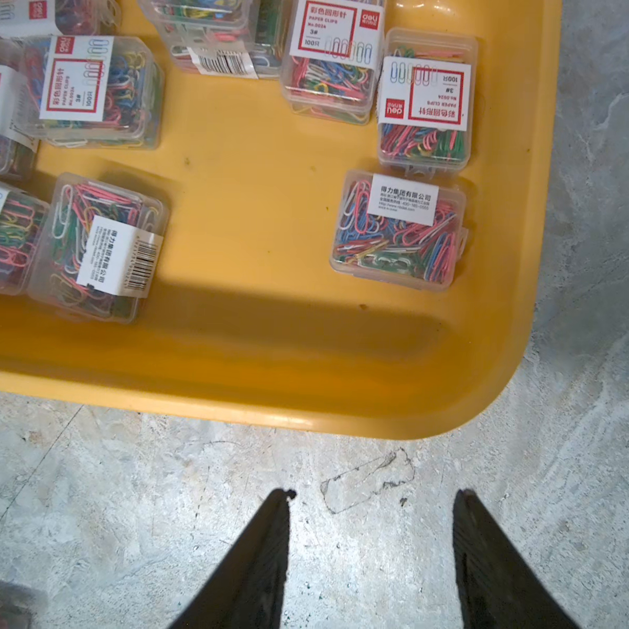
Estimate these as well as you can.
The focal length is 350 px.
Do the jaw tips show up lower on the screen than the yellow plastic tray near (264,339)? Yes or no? Yes
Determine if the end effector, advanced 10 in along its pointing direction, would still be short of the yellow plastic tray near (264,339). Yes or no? No
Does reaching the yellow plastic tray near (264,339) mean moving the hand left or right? left
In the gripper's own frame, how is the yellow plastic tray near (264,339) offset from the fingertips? 2.4 in left, 0.8 in down and 4.7 in forward
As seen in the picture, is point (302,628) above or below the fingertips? Below
